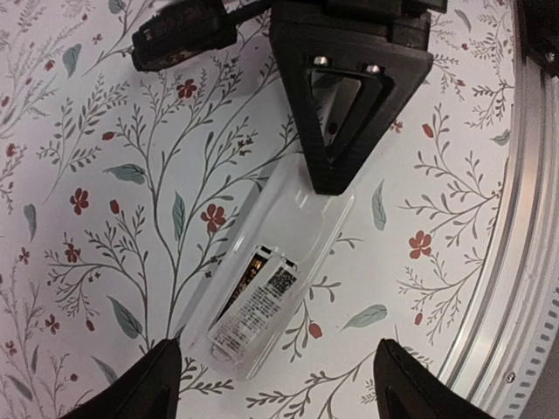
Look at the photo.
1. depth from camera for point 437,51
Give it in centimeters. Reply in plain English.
The depth is 19.5 centimeters.
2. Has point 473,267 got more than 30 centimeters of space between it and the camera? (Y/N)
N
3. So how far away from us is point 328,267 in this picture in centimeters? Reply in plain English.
Its depth is about 17.3 centimeters.
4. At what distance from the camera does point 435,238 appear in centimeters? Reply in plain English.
It's roughly 17.8 centimeters from the lens.
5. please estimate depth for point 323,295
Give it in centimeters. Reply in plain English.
17.1 centimeters.
